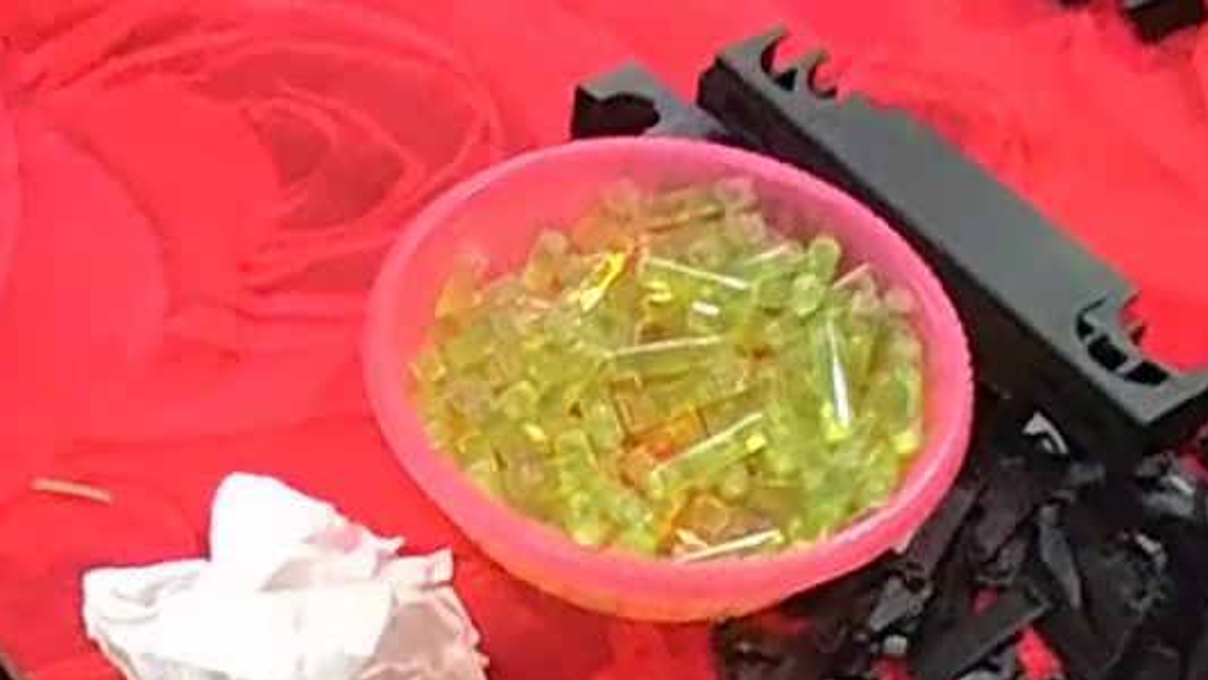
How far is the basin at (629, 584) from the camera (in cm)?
44.4
